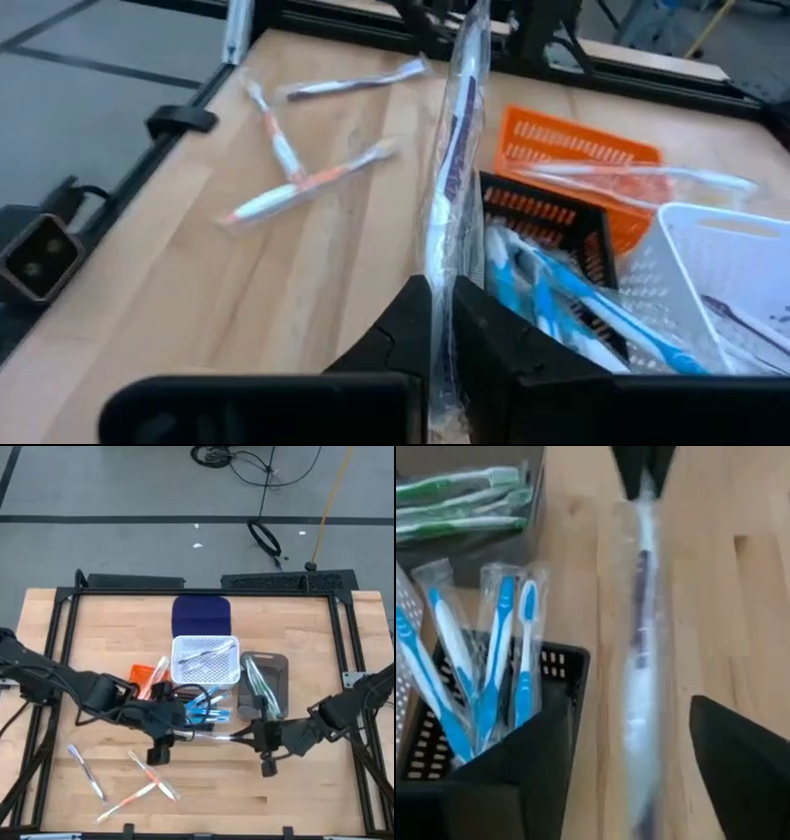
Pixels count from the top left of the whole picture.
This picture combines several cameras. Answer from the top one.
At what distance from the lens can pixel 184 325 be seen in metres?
0.255

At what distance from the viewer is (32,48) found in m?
1.828

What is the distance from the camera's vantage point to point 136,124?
5.213 feet

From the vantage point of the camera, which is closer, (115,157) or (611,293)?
(611,293)

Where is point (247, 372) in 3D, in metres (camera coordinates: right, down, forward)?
(-0.091, 0.091, 0.242)

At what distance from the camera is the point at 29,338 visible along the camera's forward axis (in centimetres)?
23.6

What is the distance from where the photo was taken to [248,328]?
260 millimetres

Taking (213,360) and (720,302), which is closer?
(213,360)

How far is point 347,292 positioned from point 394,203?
101 mm

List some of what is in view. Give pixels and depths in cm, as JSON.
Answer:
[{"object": "gripper-held wrapped toothbrush", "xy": [454, 148], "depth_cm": 13.0}]

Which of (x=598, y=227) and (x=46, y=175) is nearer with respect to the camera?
(x=598, y=227)

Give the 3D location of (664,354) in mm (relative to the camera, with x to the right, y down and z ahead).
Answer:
(140, 69, 207)

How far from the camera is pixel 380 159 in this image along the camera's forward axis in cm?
39.4

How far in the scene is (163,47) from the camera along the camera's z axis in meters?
1.997

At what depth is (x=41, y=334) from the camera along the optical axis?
238 millimetres

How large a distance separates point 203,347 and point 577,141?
364 millimetres

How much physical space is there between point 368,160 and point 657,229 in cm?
24.4

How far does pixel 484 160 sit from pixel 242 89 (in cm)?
27.6
